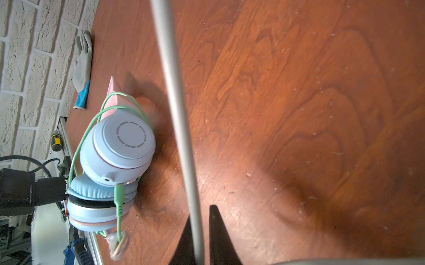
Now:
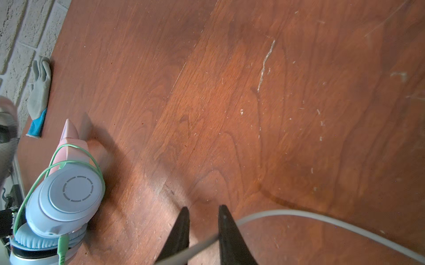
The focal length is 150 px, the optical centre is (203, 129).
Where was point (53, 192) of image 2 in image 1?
[107, 132]
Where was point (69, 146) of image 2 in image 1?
[117, 94]
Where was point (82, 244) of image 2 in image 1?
[133, 205]
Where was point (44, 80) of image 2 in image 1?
[87, 52]
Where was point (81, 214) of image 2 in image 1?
[136, 163]
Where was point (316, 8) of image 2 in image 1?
out of view
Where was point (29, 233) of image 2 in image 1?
[85, 181]
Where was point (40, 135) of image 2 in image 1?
[85, 107]
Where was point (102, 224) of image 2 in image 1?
[153, 184]
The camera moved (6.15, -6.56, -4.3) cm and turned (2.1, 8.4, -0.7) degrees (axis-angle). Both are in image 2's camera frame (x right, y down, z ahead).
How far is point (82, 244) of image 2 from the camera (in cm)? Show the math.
Match in image 1: (133, 205)
Lens distortion: small, but non-square pixels can throw off triangulation
Depth by eye ≈ 26.3 cm
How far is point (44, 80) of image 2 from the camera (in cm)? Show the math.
Match in image 1: (87, 52)
Lens distortion: small, but non-square pixels can throw off triangulation
Depth by eye ≈ 43.1 cm
